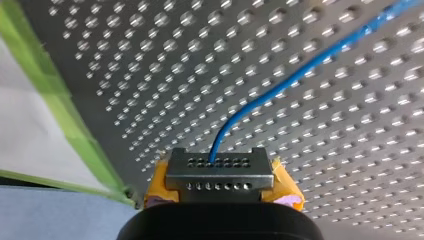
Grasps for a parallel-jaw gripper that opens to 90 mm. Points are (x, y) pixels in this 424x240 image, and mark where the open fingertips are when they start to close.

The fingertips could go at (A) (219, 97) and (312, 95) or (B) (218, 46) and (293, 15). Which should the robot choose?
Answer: A

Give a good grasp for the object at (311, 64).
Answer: [[266, 125], [273, 39]]

